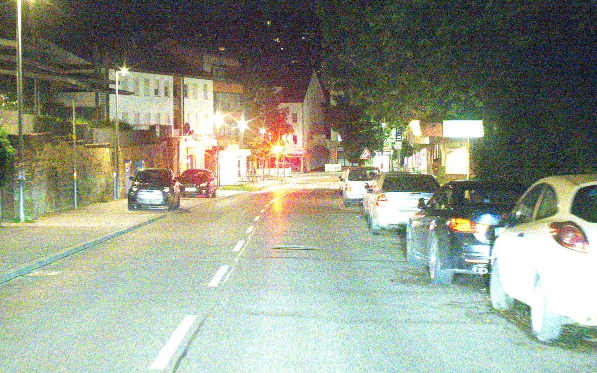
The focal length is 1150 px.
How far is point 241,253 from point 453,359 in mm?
11603

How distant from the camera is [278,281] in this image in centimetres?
1578

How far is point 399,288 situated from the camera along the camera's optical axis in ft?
49.6

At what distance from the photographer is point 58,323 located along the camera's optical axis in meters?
11.8

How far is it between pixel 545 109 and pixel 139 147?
34.2 meters

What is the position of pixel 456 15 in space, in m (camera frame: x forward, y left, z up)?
(19.59, -2.68, 2.89)

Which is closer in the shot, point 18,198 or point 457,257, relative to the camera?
point 457,257

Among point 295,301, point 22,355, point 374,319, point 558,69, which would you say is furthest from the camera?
point 558,69

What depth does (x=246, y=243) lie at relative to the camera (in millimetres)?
23821

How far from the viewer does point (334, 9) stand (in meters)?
42.8

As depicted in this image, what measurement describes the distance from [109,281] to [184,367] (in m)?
7.54

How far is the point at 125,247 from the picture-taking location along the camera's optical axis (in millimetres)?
23195

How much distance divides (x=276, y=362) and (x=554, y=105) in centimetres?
2196

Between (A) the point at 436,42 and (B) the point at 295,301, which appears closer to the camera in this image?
(B) the point at 295,301

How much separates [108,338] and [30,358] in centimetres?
114

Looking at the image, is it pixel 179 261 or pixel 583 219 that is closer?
pixel 583 219

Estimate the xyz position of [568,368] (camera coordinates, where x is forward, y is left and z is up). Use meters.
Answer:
(9.14, -2.15, -1.44)

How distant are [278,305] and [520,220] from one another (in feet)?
9.46

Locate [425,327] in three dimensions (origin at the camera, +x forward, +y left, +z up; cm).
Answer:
(1129, -125, -138)

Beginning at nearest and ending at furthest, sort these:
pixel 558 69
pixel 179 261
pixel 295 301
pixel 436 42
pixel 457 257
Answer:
pixel 295 301 < pixel 457 257 < pixel 179 261 < pixel 436 42 < pixel 558 69

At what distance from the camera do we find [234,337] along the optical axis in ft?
34.2

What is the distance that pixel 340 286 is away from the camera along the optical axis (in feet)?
50.2

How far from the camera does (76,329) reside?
11319 millimetres
